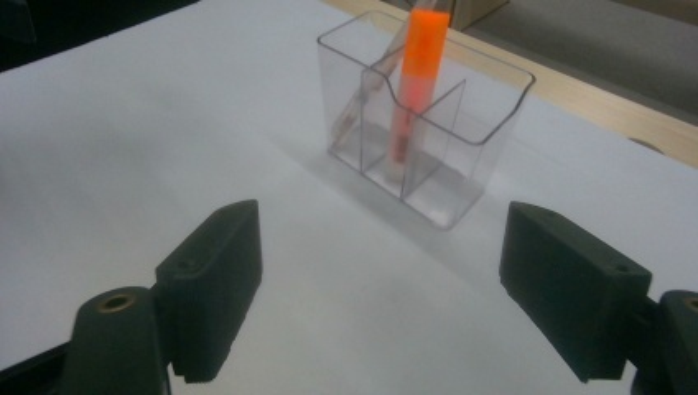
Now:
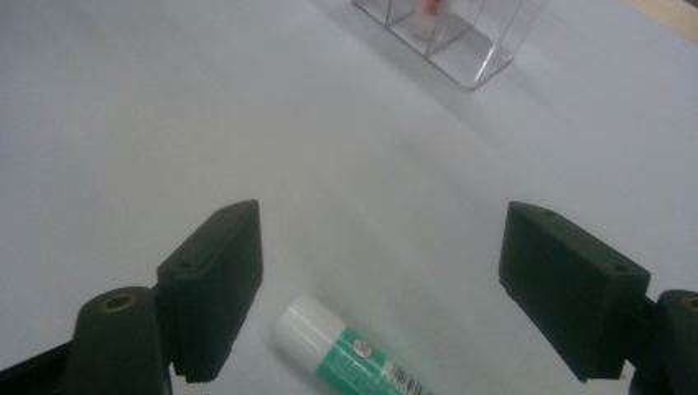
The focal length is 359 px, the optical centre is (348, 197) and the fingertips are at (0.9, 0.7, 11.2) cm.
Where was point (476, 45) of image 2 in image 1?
[448, 180]
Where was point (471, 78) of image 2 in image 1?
[447, 215]
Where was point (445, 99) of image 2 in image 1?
[423, 241]
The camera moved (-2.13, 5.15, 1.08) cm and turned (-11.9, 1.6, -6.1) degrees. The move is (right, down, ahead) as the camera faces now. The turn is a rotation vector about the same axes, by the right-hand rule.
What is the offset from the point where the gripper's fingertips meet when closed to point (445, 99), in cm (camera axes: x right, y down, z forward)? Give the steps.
Same point in image 1: (423, 241)
Lens distortion: small
With the camera's turn undone = (423, 241) rotated by (11.9, -1.6, 6.1) degrees = (411, 173)
Shift in y = 173 - 99 = 74 px
Pixels from centre = 173 - 197 = -24 px
Depth = (focal length × move down - pixels from centre × move ahead) / shift = (359 × 5.15 - (-24) × 1.08) / 74 = (1848.85 - (-25.92)) / 74 = 1874.77 / 74 = 25.3 cm
Right of the camera = (x - centre x) × depth / focal length = (445 - 348) × 25.3 / 359 = 6.8 cm
Down from the camera = (y - centre y) × depth / focal length = (99 - 197) × 25.3 / 359 = -6.9 cm
From the fingertips = (right, down, depth) - fingertips = (6.8, -6.9, 25.3) - (0.9, 0.7, 11.2) = (5.9, -7.6, 14.1) cm
Between the fingers? no
